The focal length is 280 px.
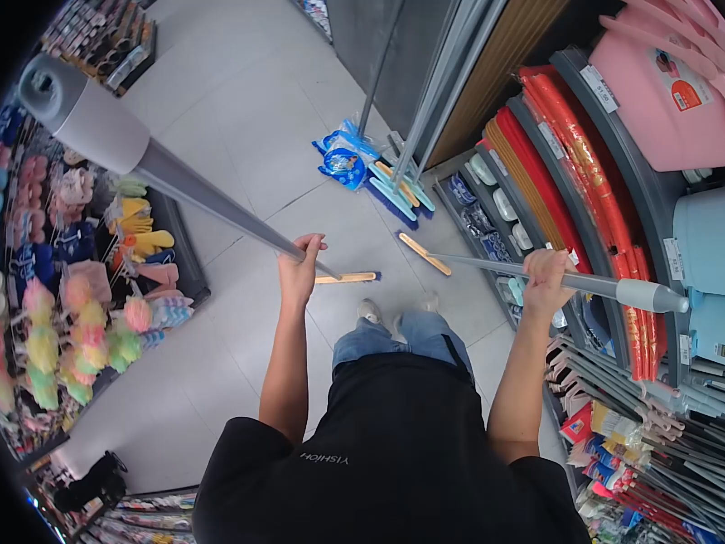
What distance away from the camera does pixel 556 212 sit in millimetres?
648

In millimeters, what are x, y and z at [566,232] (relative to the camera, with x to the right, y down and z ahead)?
(591, -120, 647)

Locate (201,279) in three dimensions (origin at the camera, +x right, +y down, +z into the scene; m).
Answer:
(-0.980, 0.042, 1.485)

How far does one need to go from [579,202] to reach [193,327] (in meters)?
2.02

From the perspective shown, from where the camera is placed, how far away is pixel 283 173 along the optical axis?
1.53m

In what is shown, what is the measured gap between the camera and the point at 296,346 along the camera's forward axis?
44.7cm

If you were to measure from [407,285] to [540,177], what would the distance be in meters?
0.93

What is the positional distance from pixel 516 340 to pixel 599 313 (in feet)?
2.19

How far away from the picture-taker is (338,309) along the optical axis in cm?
149.0

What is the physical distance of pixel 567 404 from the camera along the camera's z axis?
1175 mm

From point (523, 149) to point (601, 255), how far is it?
0.37 meters

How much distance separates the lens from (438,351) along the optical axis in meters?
0.64

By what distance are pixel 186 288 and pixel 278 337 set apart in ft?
4.45

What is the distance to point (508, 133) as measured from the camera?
0.65 meters

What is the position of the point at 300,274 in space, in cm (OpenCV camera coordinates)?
(-10.2, 0.4, 44.6)

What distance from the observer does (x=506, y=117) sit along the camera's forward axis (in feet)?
2.02

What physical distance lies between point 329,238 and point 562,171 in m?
1.21

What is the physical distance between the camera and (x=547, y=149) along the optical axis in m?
0.54
